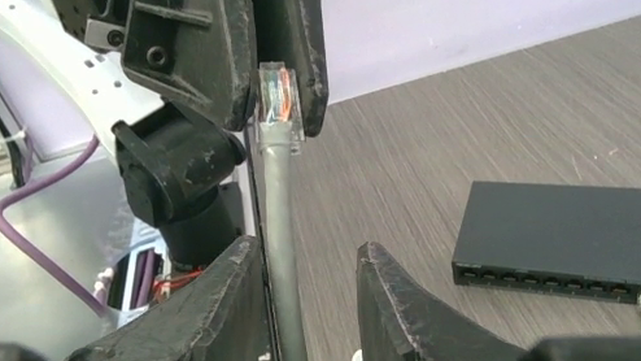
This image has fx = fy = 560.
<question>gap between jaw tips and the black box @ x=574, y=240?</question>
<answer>My estimate: 13 in.</answer>
